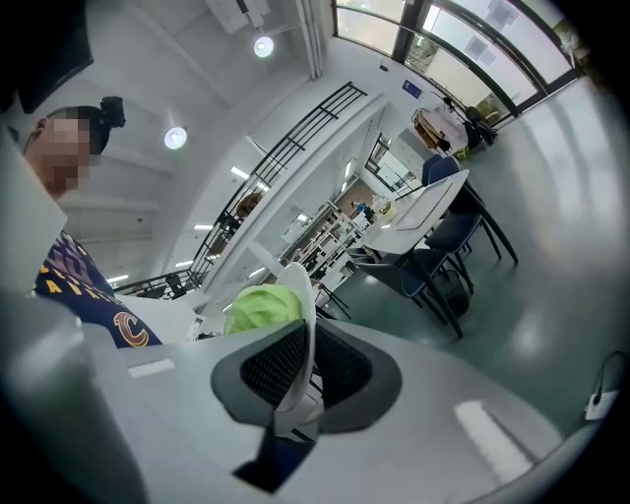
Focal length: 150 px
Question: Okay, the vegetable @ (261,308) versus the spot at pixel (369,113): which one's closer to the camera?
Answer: The vegetable @ (261,308)

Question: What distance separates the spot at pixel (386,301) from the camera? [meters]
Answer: Roughly 1.71 m

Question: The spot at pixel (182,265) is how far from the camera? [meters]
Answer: Roughly 4.47 m

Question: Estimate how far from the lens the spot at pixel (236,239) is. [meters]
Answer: Roughly 3.81 m

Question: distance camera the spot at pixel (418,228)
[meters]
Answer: Roughly 0.66 m

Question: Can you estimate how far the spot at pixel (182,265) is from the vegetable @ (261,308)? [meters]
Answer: Roughly 6.47 m

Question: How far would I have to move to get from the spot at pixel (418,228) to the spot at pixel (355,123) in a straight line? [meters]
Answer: Roughly 4.04 m

